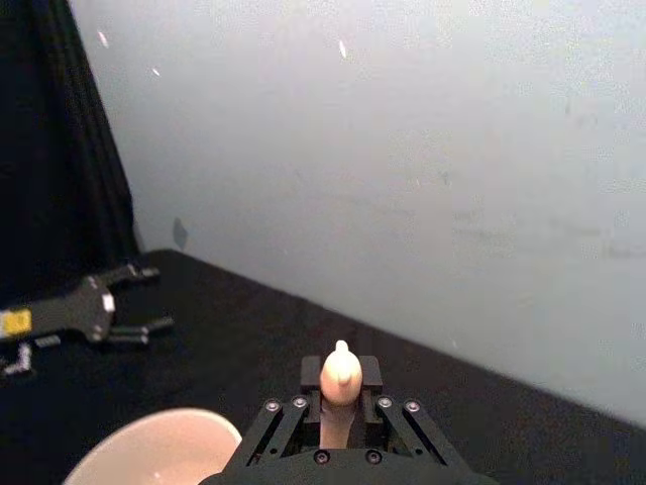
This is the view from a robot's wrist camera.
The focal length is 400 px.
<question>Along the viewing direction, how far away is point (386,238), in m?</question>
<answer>It's roughly 0.502 metres from the lens.</answer>
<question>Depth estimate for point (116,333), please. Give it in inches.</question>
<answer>Estimated at 14.9 inches.</answer>
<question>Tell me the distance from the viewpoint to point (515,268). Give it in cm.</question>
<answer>It's roughly 40.5 centimetres from the lens.</answer>
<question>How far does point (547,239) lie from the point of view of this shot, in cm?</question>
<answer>Depth: 37.6 centimetres.</answer>
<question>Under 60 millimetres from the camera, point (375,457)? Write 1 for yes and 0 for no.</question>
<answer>0</answer>
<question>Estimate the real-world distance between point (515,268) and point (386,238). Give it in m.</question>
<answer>About 0.155 metres, straight-line.</answer>
